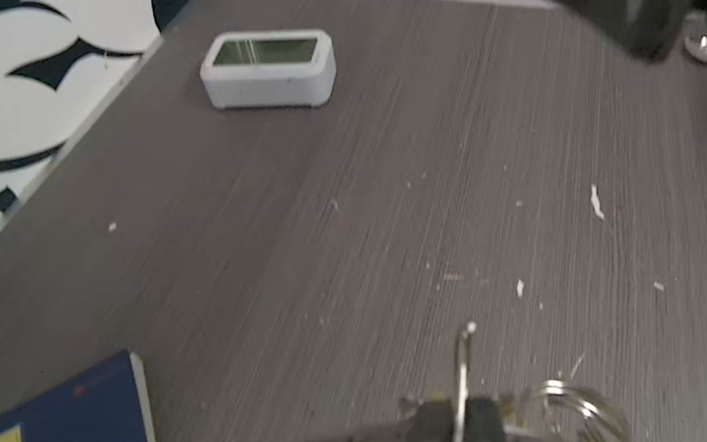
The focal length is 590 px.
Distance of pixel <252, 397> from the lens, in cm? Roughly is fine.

Depth: 49 centimeters.

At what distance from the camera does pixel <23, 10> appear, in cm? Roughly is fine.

Estimated at 65 centimeters.

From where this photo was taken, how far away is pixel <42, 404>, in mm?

Pixel <42, 404> sits about 500 millimeters away.

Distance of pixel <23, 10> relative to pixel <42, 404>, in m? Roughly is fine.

0.38 meters or so.

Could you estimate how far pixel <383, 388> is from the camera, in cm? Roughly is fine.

Close to 47 centimeters.

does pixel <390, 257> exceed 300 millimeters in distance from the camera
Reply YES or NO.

YES

